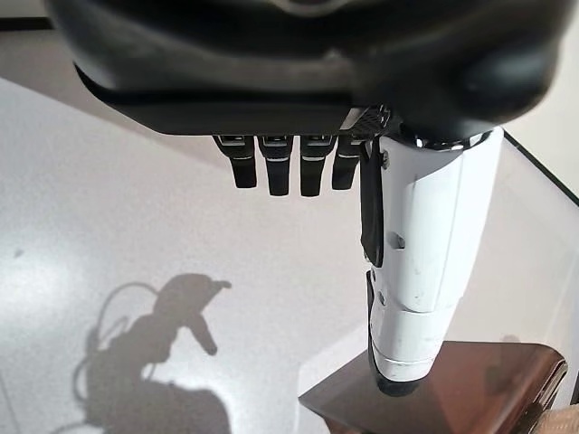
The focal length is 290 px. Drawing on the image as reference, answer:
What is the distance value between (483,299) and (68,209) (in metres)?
1.132

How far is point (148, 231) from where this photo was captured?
2.136 ft

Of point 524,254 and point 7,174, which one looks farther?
point 524,254

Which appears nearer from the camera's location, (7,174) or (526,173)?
(7,174)

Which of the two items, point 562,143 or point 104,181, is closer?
point 104,181

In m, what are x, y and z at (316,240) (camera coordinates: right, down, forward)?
(0.052, 0.074, 0.786)

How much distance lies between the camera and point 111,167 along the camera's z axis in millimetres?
688

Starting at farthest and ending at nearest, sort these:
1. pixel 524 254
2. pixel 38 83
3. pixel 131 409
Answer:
pixel 524 254
pixel 38 83
pixel 131 409

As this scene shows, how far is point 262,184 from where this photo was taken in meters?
0.809

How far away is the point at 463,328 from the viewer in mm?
822

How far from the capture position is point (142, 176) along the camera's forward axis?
704 mm

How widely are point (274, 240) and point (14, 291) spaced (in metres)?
0.507

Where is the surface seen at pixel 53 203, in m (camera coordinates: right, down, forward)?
(-0.508, -0.020, 0.610)

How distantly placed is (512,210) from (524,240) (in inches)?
5.22

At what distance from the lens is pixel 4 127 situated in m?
0.642

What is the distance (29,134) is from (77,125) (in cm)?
9.5

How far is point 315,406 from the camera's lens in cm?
55.3

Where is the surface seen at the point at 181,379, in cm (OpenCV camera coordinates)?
(-21.6, 31.0, 54.7)

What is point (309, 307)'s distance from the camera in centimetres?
69.4

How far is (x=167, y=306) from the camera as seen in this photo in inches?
23.42

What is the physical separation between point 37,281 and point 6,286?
4.4cm

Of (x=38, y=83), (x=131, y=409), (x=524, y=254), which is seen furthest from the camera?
(x=524, y=254)

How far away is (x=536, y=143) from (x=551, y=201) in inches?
11.03
